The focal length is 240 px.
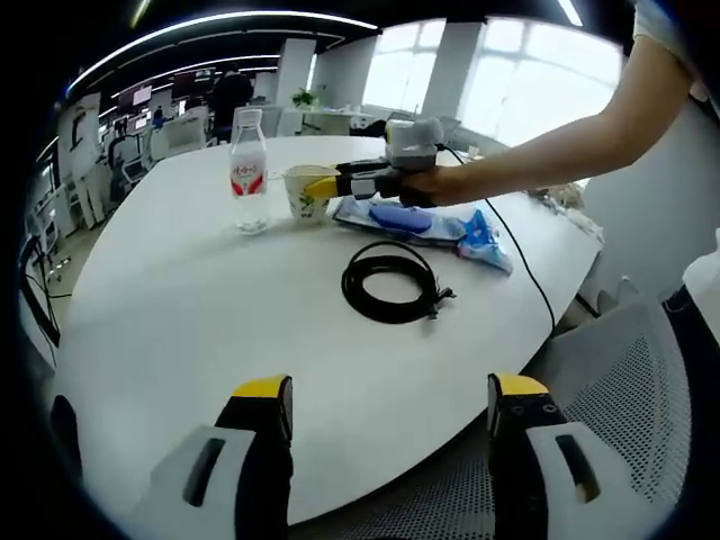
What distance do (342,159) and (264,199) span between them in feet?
1.539

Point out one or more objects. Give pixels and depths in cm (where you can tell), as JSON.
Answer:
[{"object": "white table", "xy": [203, 327], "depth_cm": 18.2}, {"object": "white floral paper cup", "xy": [300, 190], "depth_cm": 30.5}, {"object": "clear plastic bottle", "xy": [249, 170]}]

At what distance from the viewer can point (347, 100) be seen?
401.1 centimetres

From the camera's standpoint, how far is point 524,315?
11.46 inches

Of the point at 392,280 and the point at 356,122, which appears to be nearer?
the point at 392,280

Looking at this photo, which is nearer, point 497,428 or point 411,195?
point 497,428

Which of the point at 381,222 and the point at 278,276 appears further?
the point at 381,222

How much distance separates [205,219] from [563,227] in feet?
3.590

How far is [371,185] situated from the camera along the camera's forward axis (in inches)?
11.74

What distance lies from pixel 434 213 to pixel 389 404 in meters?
0.401

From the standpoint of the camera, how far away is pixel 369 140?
3.467 ft

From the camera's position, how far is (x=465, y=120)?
227.7 cm

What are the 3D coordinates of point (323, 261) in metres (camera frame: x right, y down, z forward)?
(-0.076, -0.021, 0.293)

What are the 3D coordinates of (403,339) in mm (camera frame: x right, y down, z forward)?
(19, 60, 229)

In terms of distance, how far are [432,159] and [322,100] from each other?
6.417 meters

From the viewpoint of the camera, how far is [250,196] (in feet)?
0.875

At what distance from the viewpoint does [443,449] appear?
0.502 ft

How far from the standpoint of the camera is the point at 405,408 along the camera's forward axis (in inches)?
6.85
